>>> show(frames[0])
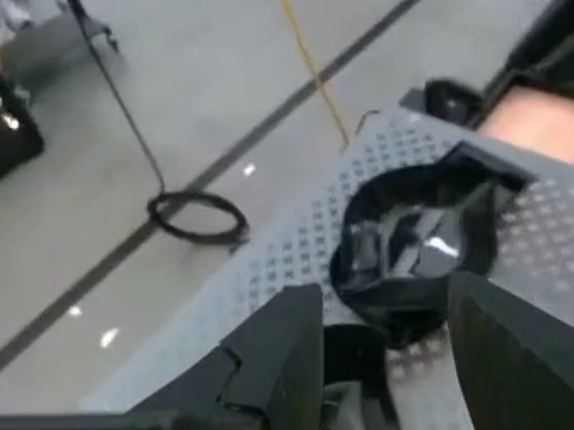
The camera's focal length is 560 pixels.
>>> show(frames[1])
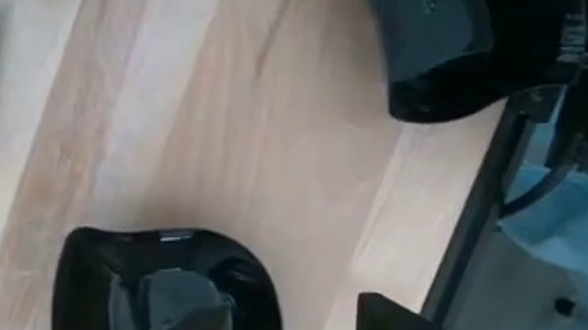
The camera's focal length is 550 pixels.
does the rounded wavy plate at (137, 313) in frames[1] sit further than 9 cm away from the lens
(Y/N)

Y

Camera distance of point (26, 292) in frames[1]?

20 cm

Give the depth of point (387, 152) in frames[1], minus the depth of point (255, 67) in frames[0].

-217 cm

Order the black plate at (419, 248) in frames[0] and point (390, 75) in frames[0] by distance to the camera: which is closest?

the black plate at (419, 248) in frames[0]

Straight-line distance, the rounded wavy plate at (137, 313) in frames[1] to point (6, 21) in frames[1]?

11 cm

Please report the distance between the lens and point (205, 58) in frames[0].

255 cm

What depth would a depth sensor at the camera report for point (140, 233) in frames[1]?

20 cm

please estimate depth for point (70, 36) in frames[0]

273 cm

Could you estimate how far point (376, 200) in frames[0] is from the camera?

35 cm

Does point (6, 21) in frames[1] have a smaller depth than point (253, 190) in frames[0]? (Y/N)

Y

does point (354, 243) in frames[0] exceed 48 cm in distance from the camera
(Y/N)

N

